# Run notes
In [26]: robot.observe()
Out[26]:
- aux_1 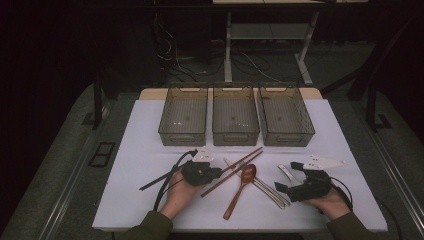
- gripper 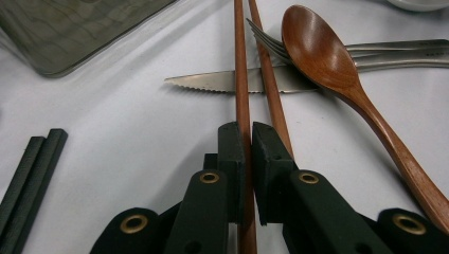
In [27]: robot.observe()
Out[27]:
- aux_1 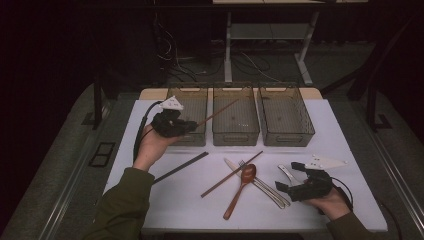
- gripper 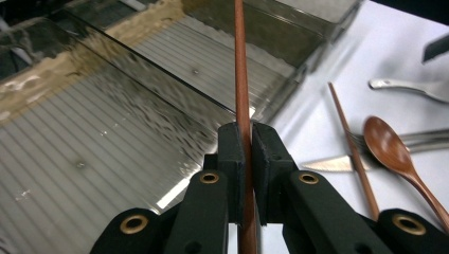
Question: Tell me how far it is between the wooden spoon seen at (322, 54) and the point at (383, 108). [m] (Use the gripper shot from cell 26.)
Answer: 0.055 meters.

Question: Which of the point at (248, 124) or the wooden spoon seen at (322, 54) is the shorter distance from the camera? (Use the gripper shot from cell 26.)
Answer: The point at (248, 124).

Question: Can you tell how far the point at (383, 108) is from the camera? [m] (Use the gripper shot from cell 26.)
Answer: 0.150 meters.

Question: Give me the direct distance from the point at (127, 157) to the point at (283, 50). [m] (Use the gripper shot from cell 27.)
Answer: 0.242 meters.

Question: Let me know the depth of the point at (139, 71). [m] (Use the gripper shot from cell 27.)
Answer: 0.237 meters.

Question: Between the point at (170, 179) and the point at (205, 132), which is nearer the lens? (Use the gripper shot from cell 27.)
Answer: The point at (205, 132).

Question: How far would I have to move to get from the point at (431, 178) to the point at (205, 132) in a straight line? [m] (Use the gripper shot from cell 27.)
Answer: 0.252 meters.

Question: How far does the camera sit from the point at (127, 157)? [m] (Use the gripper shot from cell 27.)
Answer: 0.238 meters.

